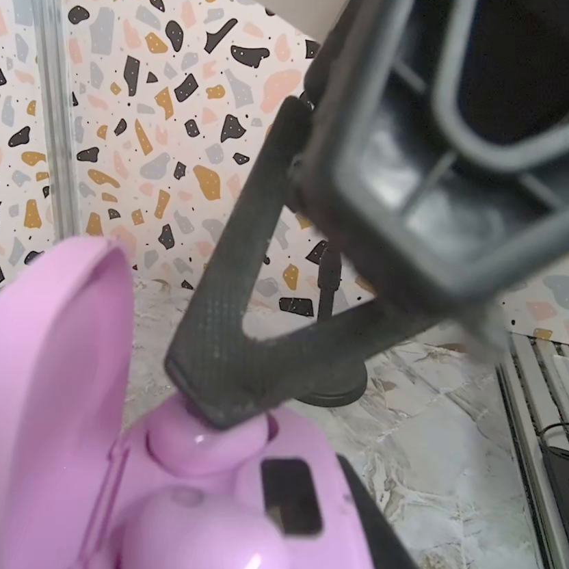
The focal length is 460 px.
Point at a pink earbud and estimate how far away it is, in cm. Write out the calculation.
Position in the image: (182, 544)
Edge pixels: (120, 550), (287, 550)
Span in pixels = 287 - 120 = 167 px
True span ≈ 2.0 cm
Depth = focal length × true span / span in pixels = 460 × 2.0 / 167 = 5.5 cm
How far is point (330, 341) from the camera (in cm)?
8.7
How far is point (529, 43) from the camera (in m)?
0.074
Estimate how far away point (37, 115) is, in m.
0.781
